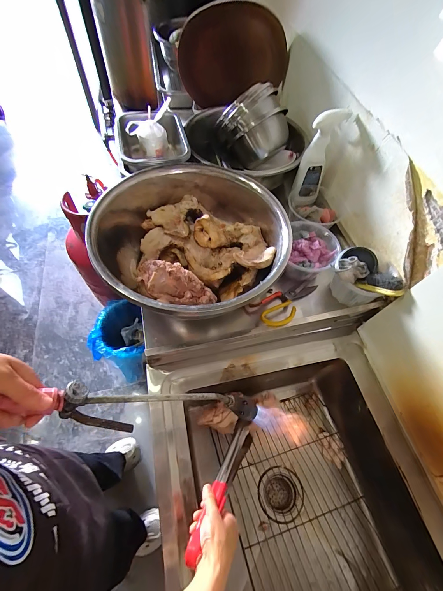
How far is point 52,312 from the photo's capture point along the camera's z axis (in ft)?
5.33

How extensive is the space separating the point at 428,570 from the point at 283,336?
1.695 feet

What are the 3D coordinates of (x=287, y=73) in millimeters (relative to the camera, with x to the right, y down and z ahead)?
(275, -931, 1133)

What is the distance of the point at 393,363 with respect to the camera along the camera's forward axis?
615 millimetres

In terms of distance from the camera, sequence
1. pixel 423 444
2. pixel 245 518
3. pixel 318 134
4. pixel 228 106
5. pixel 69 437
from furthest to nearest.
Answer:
pixel 69 437
pixel 228 106
pixel 318 134
pixel 245 518
pixel 423 444

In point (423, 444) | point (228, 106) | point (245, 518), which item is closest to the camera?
point (423, 444)

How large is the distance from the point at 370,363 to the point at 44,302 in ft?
5.80

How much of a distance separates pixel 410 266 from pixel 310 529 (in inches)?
25.91

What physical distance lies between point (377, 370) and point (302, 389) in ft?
0.78

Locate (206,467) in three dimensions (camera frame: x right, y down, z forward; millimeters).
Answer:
(-39, 444, 699)

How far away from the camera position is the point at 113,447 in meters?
1.16

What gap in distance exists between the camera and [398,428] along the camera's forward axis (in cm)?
58.9

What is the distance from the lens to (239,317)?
0.68 m

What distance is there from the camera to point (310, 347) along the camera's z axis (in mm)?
670

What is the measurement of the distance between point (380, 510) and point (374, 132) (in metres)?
0.91

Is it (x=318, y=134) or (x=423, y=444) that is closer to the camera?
(x=423, y=444)

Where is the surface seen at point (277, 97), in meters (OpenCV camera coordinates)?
(0.225, -0.790, 1.080)

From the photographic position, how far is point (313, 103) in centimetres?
116.1

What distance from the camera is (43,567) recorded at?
225 millimetres

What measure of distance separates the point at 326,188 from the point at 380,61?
30.77 inches

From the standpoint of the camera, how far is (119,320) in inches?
48.91

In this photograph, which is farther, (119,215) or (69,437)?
(69,437)
